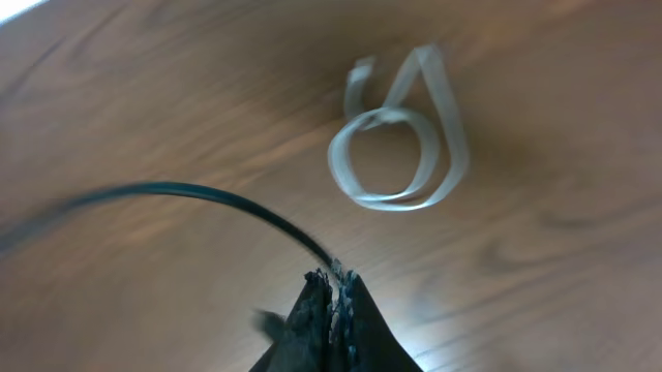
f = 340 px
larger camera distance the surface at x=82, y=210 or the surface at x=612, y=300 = surface at x=82, y=210
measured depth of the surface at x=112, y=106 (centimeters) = 41.0
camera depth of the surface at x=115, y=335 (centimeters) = 36.5
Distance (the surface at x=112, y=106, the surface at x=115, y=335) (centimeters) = 26.7
